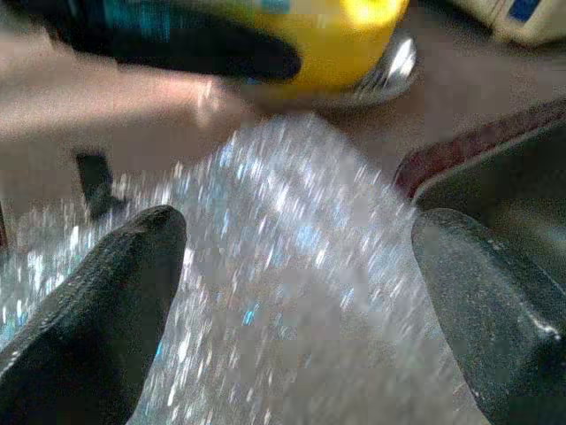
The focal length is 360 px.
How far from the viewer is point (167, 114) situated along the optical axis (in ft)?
0.689

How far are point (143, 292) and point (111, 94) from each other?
185 mm

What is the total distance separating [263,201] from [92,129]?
118 mm

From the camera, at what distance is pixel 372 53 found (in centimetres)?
19.7

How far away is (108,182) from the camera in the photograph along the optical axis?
0.554 ft

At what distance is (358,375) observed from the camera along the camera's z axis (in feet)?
0.335

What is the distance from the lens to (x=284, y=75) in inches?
5.79

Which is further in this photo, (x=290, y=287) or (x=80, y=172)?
(x=80, y=172)

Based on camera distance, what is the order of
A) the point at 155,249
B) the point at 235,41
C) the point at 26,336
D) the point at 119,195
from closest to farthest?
1. the point at 26,336
2. the point at 155,249
3. the point at 235,41
4. the point at 119,195

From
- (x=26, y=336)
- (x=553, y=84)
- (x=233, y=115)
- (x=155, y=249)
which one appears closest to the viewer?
(x=26, y=336)

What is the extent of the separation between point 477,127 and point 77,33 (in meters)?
0.243

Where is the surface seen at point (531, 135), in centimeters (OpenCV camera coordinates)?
(19.4, -5.6, 27.0)

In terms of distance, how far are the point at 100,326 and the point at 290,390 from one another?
0.205 feet

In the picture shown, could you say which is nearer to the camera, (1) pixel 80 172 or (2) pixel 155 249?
(2) pixel 155 249

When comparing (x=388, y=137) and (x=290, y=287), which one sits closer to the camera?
(x=290, y=287)

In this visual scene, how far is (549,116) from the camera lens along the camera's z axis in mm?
277

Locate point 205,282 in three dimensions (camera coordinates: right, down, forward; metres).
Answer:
(-0.025, 0.025, 0.119)

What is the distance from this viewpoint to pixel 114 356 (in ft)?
0.201

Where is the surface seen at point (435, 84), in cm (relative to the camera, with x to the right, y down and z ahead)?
(12.2, -9.7, 27.5)

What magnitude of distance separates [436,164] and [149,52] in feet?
0.575

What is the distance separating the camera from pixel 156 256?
0.255 ft

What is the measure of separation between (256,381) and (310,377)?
1.6cm

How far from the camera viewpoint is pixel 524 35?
296 mm
